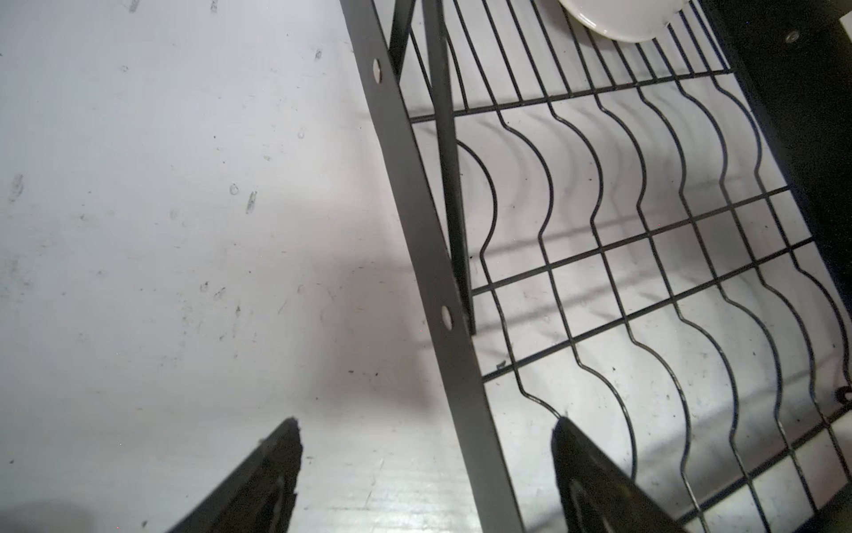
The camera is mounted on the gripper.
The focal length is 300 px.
Does the dish rack near (628, 293) come after or before the image centre in a left-to-right scan? -> after
Would the part of the white bowl near (631, 21) survive a crop that discards the left half of the image? -> yes
